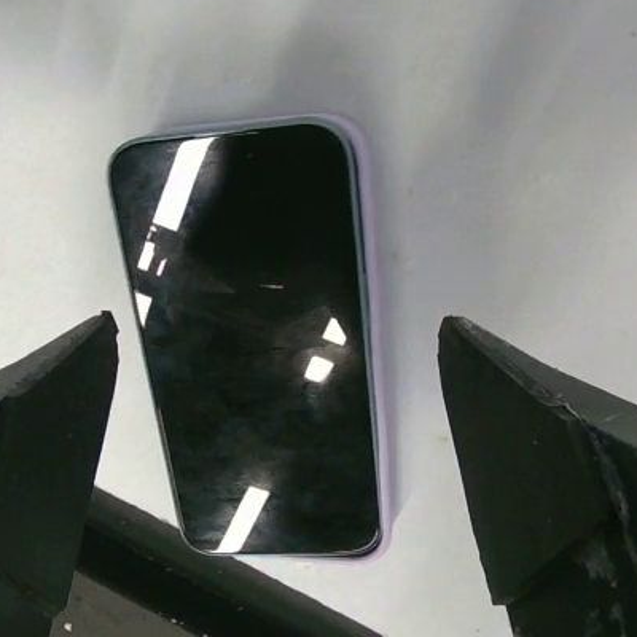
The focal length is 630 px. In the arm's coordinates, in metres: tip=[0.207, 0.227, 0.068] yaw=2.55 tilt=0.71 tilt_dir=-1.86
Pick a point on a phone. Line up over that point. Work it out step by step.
Phone: at (238, 215)
Where the gripper would land: (308, 291)
Error right in the image: about -0.020 m
Error up in the image: about 0.023 m
Image right, in the arm's axes = (cos(yaw), sin(yaw)) = (cos(2.55), sin(2.55)) = (-0.830, 0.558)
Image up, in the arm's axes = (-sin(yaw), cos(yaw)) = (-0.558, -0.830)
Move = error right * image right + error up * image up = -0.020 * (-0.830, 0.558) + 0.023 * (-0.558, -0.830) = (0.004, -0.030) m
Target = tip + move = (0.207, 0.227) + (0.004, -0.030) = (0.211, 0.197) m
Length of the move = sqrt(0.004^2 + (-0.030)^2) = 0.030 m
Lined up to begin with (within 0.02 m)? 0.030 >= 0.02, so no
